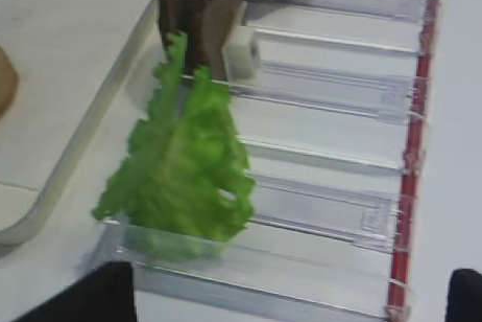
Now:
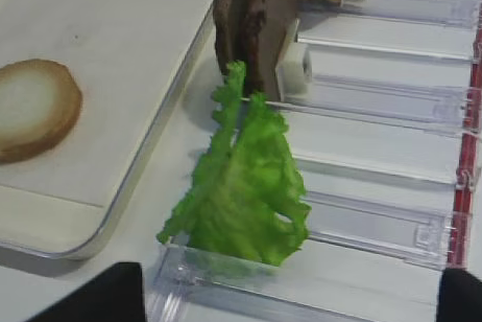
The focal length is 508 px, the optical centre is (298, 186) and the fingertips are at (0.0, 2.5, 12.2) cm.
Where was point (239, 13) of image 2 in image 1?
out of view
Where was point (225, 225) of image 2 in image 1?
[167, 204]
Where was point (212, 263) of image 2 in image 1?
[153, 247]
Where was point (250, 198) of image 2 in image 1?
[192, 173]
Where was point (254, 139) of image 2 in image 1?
[196, 112]
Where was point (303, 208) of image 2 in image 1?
[247, 183]
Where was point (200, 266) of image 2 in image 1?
[141, 249]
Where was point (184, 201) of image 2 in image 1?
[119, 171]
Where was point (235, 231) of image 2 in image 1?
[177, 211]
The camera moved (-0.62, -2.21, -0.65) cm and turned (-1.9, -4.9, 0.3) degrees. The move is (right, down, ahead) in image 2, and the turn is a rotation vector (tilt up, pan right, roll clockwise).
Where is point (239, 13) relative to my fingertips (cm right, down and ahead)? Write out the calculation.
Same point in image 1: out of view, so can't triangulate
Depth by eye ≈ 33.0 cm
Right of the camera = (x - centre x) · depth / focal length = (239 - 298) · 33.0 / 508 = -3.8 cm
Down from the camera = (y - centre y) · depth / focal length = (13 - 186) · 33.0 / 508 = -11.2 cm
Offset = (right, down, depth) - fingertips = (-3.8, -11.2, 33.0) - (0.0, 2.5, 12.2) = (-3.8, -13.7, 20.8) cm
Between the fingers? no
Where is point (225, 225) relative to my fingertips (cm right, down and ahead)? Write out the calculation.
Same point in image 1: (167, 204)
Lens distortion: small
With the camera's turn undone = (167, 204) rotated by (1.9, 4.9, -0.3) degrees = (213, 188)
Disparity in y = 188 - 225 = -37 px
Pixels from centre = 188 - 186 = 2 px
Depth = (focal length · move down - pixels from centre · move ahead) / disparity = (508 · (-2.21) - 2 · (-0.65)) / (-37) = (-1122.68 - (-1.3)) / (-37) = -1121.38 / (-37) = 30.3 cm
Right of the camera = (x - centre x) · depth / focal length = (225 - 298) · 30.3 / 508 = -4.4 cm
Down from the camera = (y - centre y) · depth / focal length = (225 - 186) · 30.3 / 508 = 2.3 cm
Offset = (right, down, depth) - fingertips = (-4.4, 2.3, 30.3) - (0.0, 2.5, 12.2) = (-4.4, -0.2, 18.1) cm
Between the fingers? no
